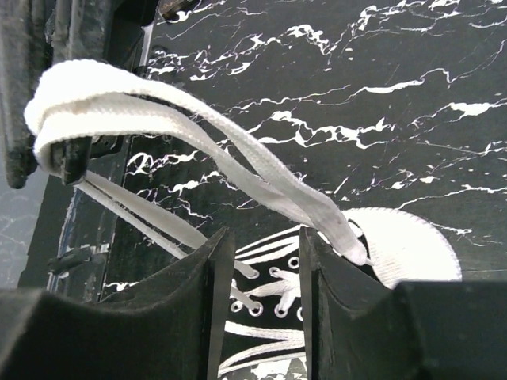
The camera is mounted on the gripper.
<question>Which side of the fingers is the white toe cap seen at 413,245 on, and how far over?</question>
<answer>Right: 3 inches</answer>
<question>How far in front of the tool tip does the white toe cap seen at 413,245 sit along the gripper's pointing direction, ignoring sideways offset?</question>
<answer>1 inch</answer>
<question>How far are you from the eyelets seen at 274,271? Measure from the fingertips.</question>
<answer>3 inches</answer>
